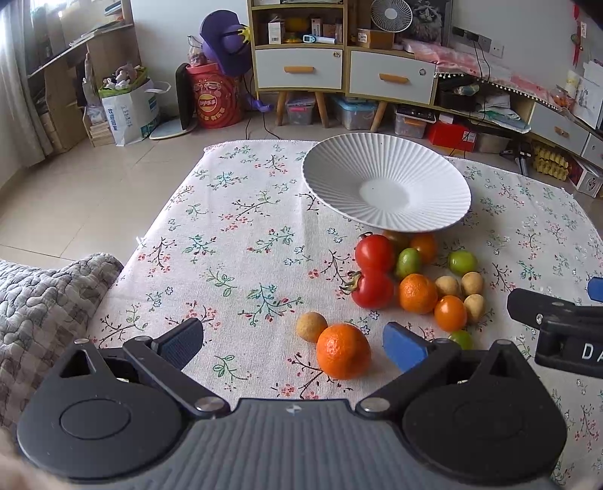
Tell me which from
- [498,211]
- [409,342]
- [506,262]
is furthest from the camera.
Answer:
[498,211]

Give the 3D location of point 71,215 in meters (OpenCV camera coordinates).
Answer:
(-0.933, -0.180, 0.898)

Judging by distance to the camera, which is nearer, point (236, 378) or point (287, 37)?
point (236, 378)

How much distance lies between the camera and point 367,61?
86.5 centimetres

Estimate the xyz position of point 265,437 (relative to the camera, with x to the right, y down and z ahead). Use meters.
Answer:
(-0.006, 0.037, 0.049)

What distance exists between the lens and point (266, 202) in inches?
13.23

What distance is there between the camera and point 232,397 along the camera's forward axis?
18.9 cm

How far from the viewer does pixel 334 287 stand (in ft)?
0.83

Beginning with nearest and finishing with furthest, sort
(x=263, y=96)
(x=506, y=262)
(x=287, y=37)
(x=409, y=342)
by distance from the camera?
(x=409, y=342) < (x=506, y=262) < (x=287, y=37) < (x=263, y=96)

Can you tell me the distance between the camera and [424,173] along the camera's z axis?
1.084ft

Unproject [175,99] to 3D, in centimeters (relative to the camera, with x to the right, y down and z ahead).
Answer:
(-64.8, -87.4, 127.7)

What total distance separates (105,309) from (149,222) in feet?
2.19

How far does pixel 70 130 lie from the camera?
131.3 centimetres

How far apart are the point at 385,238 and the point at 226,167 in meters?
0.26

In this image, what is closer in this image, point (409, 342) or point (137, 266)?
point (409, 342)

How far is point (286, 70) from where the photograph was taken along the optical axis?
3.098 feet

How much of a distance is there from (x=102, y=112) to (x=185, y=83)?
1.831 ft

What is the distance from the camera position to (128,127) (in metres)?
1.16

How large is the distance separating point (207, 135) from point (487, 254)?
1.24 metres

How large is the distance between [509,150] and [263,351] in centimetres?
146.3

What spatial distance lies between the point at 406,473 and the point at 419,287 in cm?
19.7

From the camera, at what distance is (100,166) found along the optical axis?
1129 millimetres

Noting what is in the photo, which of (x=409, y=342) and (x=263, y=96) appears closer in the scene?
(x=409, y=342)
